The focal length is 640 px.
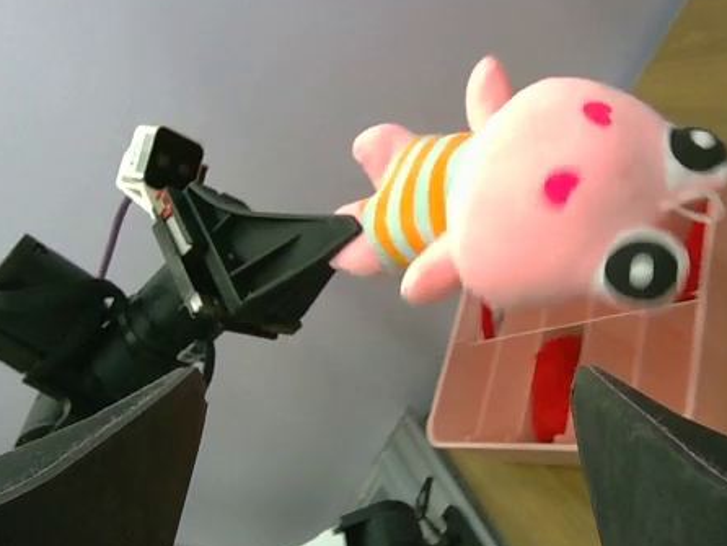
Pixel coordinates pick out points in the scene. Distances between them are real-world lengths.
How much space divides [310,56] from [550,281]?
0.50 meters

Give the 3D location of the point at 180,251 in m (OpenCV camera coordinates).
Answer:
(-0.107, -0.012, 0.384)

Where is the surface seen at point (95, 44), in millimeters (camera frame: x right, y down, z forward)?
(-260, -222, 649)

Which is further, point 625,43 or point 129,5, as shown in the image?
point 625,43

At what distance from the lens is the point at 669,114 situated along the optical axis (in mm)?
670

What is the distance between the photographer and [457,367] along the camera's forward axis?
26.15 inches

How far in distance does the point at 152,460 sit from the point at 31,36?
635 millimetres

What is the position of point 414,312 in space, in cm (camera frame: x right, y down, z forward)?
(6.7, 5.1, 82.4)

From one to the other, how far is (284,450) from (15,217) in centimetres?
41.4

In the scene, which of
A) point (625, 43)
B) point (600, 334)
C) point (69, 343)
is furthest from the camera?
point (625, 43)

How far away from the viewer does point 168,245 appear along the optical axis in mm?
388

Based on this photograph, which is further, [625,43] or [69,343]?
[625,43]

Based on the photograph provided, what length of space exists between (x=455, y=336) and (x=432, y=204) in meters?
0.38

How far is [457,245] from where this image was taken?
29.6cm

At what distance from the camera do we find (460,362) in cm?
66.6

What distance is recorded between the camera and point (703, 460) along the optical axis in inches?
3.33

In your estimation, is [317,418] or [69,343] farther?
[317,418]

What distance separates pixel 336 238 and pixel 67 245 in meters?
0.45

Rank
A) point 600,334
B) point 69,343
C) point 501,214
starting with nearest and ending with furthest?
point 501,214 → point 69,343 → point 600,334

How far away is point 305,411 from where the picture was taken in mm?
829

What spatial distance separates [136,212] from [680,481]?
680 mm

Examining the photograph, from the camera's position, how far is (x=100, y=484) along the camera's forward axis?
0.10 metres

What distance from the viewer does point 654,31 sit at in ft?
2.58
